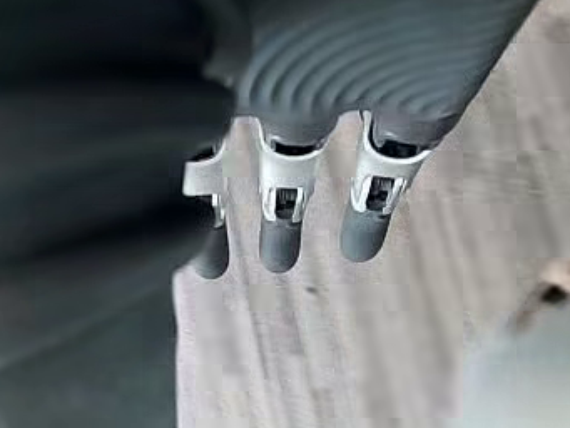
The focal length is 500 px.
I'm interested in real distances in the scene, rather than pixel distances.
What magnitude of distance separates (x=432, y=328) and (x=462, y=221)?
12.3 cm

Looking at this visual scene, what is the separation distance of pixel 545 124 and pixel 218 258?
506 mm

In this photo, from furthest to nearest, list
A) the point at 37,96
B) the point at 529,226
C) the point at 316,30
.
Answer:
the point at 529,226
the point at 316,30
the point at 37,96

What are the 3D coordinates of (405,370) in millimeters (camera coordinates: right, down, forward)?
(142, 183, 586)

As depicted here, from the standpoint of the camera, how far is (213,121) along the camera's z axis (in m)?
0.06

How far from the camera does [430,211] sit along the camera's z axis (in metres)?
0.61

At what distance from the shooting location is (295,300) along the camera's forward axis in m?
0.66

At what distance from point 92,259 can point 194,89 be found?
23 millimetres

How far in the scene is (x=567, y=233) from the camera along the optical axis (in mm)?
545

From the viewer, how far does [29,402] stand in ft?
0.18

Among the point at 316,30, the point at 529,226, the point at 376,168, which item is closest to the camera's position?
the point at 316,30

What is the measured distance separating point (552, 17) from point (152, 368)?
0.64 meters

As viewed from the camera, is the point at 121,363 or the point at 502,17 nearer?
the point at 121,363

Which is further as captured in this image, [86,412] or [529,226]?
[529,226]

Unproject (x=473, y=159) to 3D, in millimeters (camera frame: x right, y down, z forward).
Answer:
(205, -55, 596)

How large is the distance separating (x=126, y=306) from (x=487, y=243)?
0.57m

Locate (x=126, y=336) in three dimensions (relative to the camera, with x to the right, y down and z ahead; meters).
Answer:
(-0.020, 0.015, 0.060)

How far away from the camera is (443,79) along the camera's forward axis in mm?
96

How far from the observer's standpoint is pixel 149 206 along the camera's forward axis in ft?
0.20

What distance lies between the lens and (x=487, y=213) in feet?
1.90

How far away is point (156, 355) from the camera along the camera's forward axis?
0.07 meters

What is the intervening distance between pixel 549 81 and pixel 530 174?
96mm

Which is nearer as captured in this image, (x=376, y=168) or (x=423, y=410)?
(x=376, y=168)
